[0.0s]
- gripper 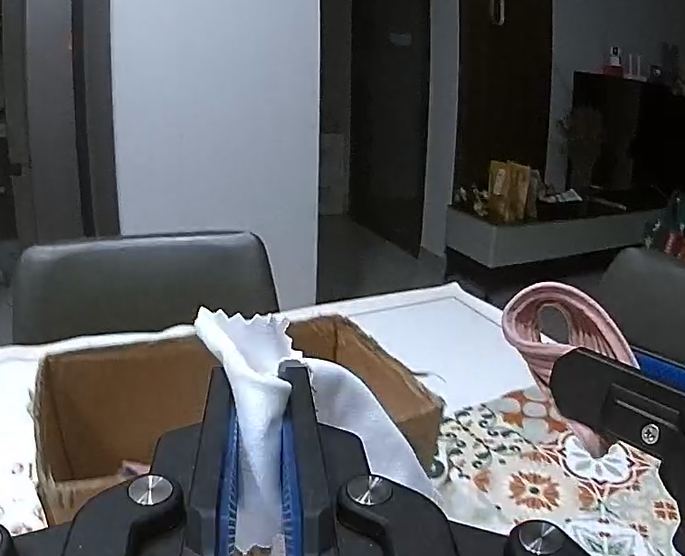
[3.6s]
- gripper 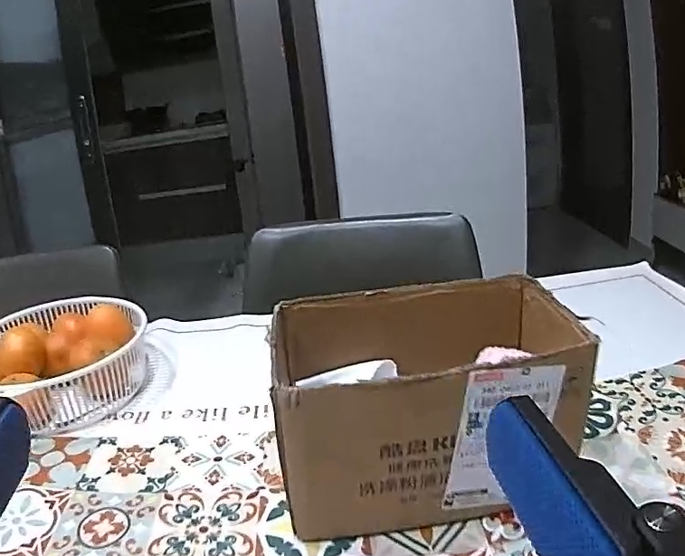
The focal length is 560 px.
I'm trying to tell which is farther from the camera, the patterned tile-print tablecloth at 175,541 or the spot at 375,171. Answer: Comparing the spot at 375,171 and the patterned tile-print tablecloth at 175,541, the more distant object is the spot at 375,171.
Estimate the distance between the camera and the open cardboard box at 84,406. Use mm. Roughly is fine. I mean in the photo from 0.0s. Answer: From the lens, the open cardboard box at 84,406 is about 372 mm away.
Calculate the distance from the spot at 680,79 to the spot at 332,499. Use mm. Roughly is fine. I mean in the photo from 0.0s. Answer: The distance separating the spot at 680,79 and the spot at 332,499 is roughly 4270 mm.
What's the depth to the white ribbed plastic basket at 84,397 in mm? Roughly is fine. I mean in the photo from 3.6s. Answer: Seen from the camera, the white ribbed plastic basket at 84,397 lies at a depth of 566 mm.
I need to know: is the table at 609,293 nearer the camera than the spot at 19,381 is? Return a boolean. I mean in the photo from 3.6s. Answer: False
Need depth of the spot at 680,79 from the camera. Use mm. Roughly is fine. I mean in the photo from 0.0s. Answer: From the lens, the spot at 680,79 is about 3276 mm away.
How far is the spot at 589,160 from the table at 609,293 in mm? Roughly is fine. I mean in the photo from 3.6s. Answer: The real-world distance between the spot at 589,160 and the table at 609,293 is approximately 2861 mm.
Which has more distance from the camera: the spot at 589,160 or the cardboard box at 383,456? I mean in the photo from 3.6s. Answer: When the cardboard box at 383,456 and the spot at 589,160 are compared by camera distance, the farther is the spot at 589,160.
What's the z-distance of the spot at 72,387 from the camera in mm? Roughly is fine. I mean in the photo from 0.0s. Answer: From where the picture was taken, the spot at 72,387 is about 363 mm away.
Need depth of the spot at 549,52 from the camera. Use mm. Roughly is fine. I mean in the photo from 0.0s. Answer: From where the picture was taken, the spot at 549,52 is about 2778 mm away.
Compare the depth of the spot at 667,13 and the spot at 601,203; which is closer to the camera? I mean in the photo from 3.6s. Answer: Looking at the spot at 667,13 and the spot at 601,203, the camera sits closer to the spot at 667,13.
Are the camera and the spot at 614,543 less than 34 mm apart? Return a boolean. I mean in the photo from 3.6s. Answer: False
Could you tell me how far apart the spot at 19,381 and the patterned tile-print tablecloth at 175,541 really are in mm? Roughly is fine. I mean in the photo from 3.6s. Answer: The vector from the spot at 19,381 to the patterned tile-print tablecloth at 175,541 has a length of 297 mm.
